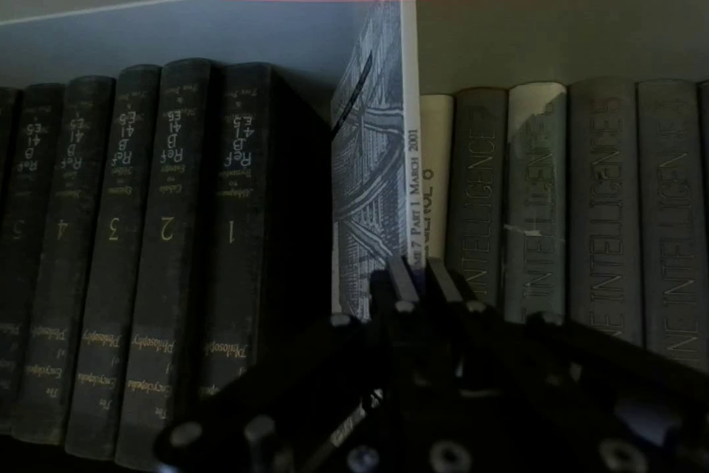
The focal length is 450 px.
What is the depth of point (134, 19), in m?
0.295
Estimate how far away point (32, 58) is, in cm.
35.0
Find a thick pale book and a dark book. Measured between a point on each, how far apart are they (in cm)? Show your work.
Thick pale book: pixel (536, 165), depth ≈ 32.0 cm
Dark book: pixel (40, 414), depth ≈ 32.4 cm
Offset in the image plane ≈ 39.9 cm
Depth offset = 32.4 − 32.0 = 0.4 cm
Straight-line distance = √(offset in the image plane² + depth offset²) = √(39.9² + 0.4²) = 39.9 cm
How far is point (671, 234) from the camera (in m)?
0.296
